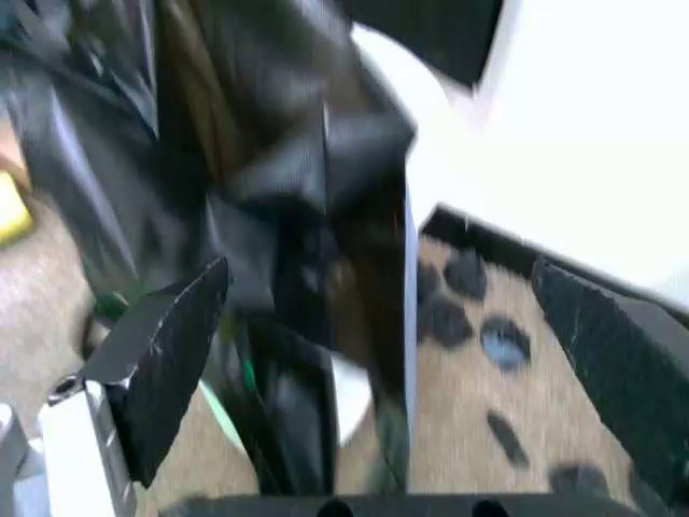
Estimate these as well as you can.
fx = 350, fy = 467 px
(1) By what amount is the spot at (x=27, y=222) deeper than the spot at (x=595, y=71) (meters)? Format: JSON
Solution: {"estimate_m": 0.163}
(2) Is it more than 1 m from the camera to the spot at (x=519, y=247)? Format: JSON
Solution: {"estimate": false}
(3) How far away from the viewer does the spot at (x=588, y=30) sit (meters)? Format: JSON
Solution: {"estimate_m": 0.364}
